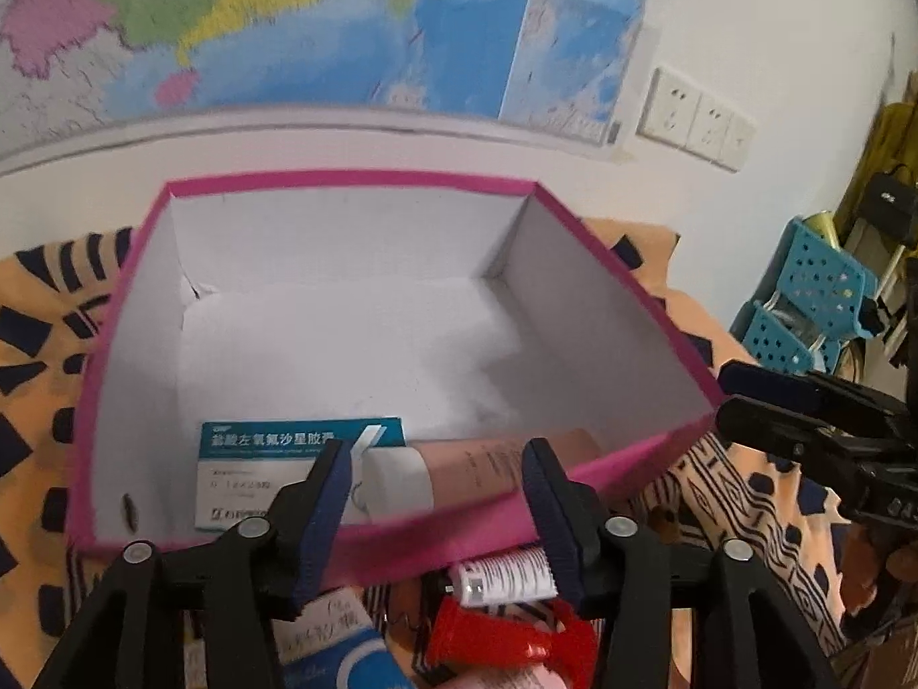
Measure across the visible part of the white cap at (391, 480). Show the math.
Actual size ≈ 3.6 cm
Edge pixels: (363, 485), (429, 475)
Size in pixels = √((429 − 363)² + (485 − 475)²) = 67 px
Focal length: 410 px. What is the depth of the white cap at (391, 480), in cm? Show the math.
Distance = focal length × actual size ÷ size in pixels = 410 × 3.6 ÷ 67 = 22.0 cm
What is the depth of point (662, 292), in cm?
47.5
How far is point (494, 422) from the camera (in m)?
0.271
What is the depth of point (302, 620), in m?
0.141
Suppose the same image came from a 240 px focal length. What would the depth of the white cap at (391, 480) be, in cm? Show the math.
Distance = focal length × actual size ÷ size in pixels = 240 × 3.6 ÷ 67 = 12.9 cm
